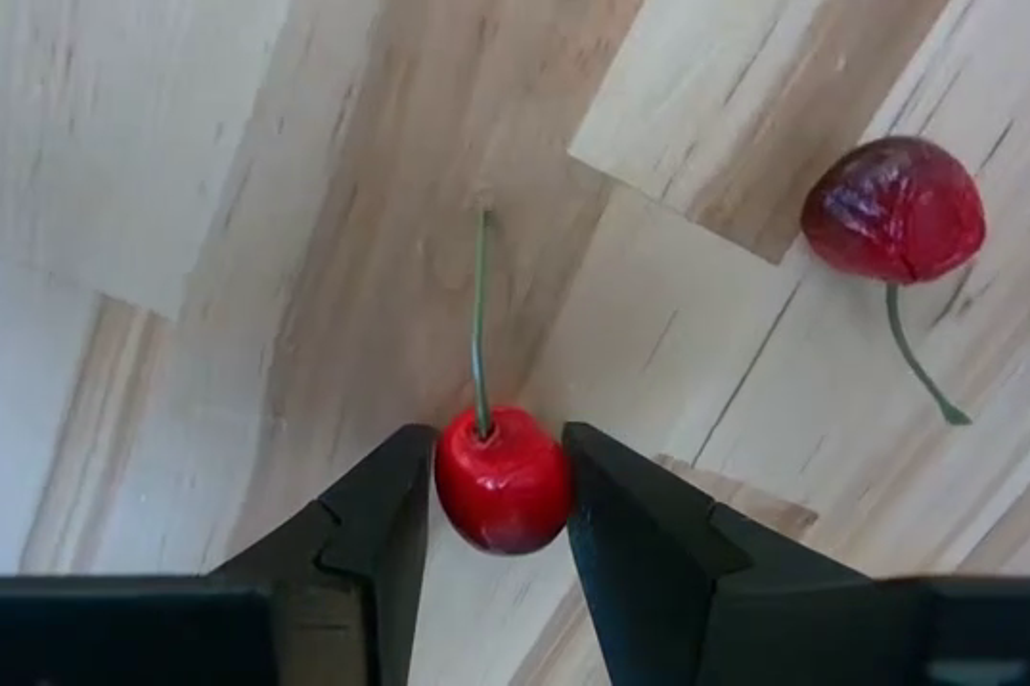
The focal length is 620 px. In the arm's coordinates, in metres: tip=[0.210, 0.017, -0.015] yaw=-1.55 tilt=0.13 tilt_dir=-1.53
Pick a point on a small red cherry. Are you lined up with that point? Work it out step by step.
Small red cherry: pixel (500, 481)
Spot straight below the gripper: (506, 455)
Gap right in the picture ≈ -0.005 m
Gap up in the picture ≈ 0.004 m
Picture right, in the arm's axes = (cos(yaw), sin(yaw)) = (cos(-1.55), sin(-1.55)) = (0.021, -1.000)
Picture up, in the arm's axes = (-sin(yaw), cos(yaw)) = (1.000, 0.021)
Move = gap right × picture right + gap up × picture up = -0.005 × (0.021, -1.000) + 0.004 × (1.000, 0.021) = (0.004, 0.005) m
Goal = tip + move = (0.210, 0.017) + (0.004, 0.005) = (0.214, 0.022) m
Distance to move = √(0.004² + 0.005²) = 0.006 m
Lined up (within 0.02 m)? 0.006 < 0.02, so yes
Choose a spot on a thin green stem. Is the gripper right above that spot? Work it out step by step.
Thin green stem: pixel (479, 324)
Spot straight below the gripper: (506, 455)
Gap right in the picture ≈ -0.005 m
Gap up in the picture ≈ 0.024 m
Picture right, in the arm's axes = (cos(yaw), sin(yaw)) = (cos(-1.55), sin(-1.55)) = (0.021, -1.000)
Picture up, in the arm's axes = (-sin(yaw), cos(yaw)) = (1.000, 0.021)
Move = gap right × picture right + gap up × picture up = -0.005 × (0.021, -1.000) + 0.024 × (1.000, 0.021) = (0.024, 0.006) m
Goal = tip + move = (0.210, 0.017) + (0.024, 0.006) = (0.234, 0.023) m
Distance to move = √(0.024² + 0.006²) = 0.025 m
Lined up (within 0.02 m)? 0.025 ≥ 0.02, so no
